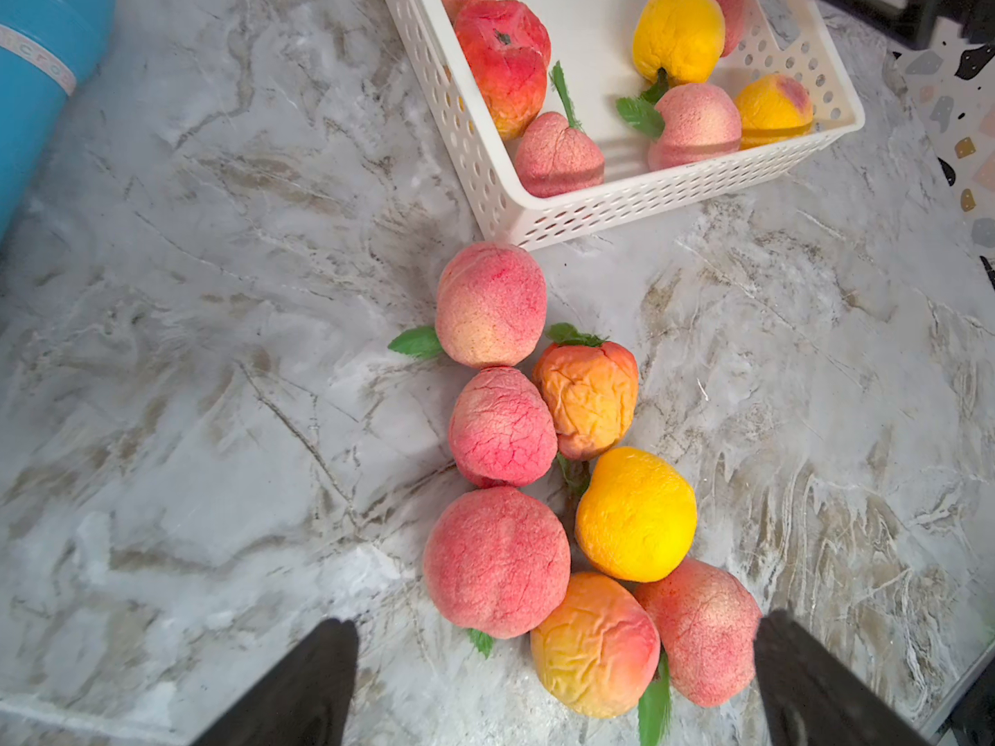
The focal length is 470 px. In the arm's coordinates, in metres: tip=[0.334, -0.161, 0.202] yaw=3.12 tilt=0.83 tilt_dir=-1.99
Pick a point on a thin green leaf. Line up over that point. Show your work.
Thin green leaf: pixel (655, 708)
Going straight down, the gripper lands at: (438, 571)
Gap right in the picture ≈ 0.123 m
Gap up in the picture ≈ -0.070 m
Picture right, in the arm's axes = (cos(yaw), sin(yaw)) = (cos(3.12), sin(3.12)) = (-1.000, 0.022)
Picture up, in the arm's axes = (-sin(yaw), cos(yaw)) = (-0.022, -1.000)
Move = gap right * picture right + gap up * picture up = 0.123 * (-1.000, 0.022) + (-0.070) * (-0.022, -1.000) = (-0.121, 0.073) m
New position = tip + move = (0.334, -0.161) + (-0.121, 0.073) = (0.213, -0.088) m
Distance to move = sqrt((-0.121)^2 + 0.073^2) = 0.141 m
Lined up already (within 0.02 m)? 0.141 >= 0.02, so no
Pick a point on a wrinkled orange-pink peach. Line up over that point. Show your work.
Wrinkled orange-pink peach: pixel (592, 643)
Going straight down, the gripper lands at: (438, 571)
Gap right in the picture ≈ 0.076 m
Gap up in the picture ≈ -0.032 m
Picture right, in the arm's axes = (cos(yaw), sin(yaw)) = (cos(3.12), sin(3.12)) = (-1.000, 0.022)
Picture up, in the arm's axes = (-sin(yaw), cos(yaw)) = (-0.022, -1.000)
Move = gap right * picture right + gap up * picture up = 0.076 * (-1.000, 0.022) + (-0.032) * (-0.022, -1.000) = (-0.075, 0.034) m
New position = tip + move = (0.334, -0.161) + (-0.075, 0.034) = (0.259, -0.127) m
Distance to move = sqrt((-0.075)^2 + 0.034^2) = 0.082 m
Lined up already (within 0.02 m)? 0.082 >= 0.02, so no
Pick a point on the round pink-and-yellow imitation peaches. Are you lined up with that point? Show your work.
Round pink-and-yellow imitation peaches: pixel (497, 560)
Going straight down, the gripper lands at: (438, 571)
Gap right in the picture ≈ 0.024 m
Gap up in the picture ≈ 0.006 m
Picture right, in the arm's axes = (cos(yaw), sin(yaw)) = (cos(3.12), sin(3.12)) = (-1.000, 0.022)
Picture up, in the arm's axes = (-sin(yaw), cos(yaw)) = (-0.022, -1.000)
Move = gap right * picture right + gap up * picture up = 0.024 * (-1.000, 0.022) + 0.006 * (-0.022, -1.000) = (-0.024, -0.005) m
New position = tip + move = (0.334, -0.161) + (-0.024, -0.005) = (0.310, -0.166) m
Distance to move = sqrt((-0.024)^2 + (-0.005)^2) = 0.025 m
Lined up (within 0.02 m)? 0.025 >= 0.02, so no
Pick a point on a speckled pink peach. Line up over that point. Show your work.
Speckled pink peach: pixel (698, 632)
Going straight down, the gripper lands at: (438, 571)
Gap right in the picture ≈ 0.134 m
Gap up in the picture ≈ -0.031 m
Picture right, in the arm's axes = (cos(yaw), sin(yaw)) = (cos(3.12), sin(3.12)) = (-1.000, 0.022)
Picture up, in the arm's axes = (-sin(yaw), cos(yaw)) = (-0.022, -1.000)
Move = gap right * picture right + gap up * picture up = 0.134 * (-1.000, 0.022) + (-0.031) * (-0.022, -1.000) = (-0.133, 0.034) m
New position = tip + move = (0.334, -0.161) + (-0.133, 0.034) = (0.201, -0.127) m
Distance to move = sqrt((-0.133)^2 + 0.034^2) = 0.137 m
Lined up already (within 0.02 m)? 0.137 >= 0.02, so no
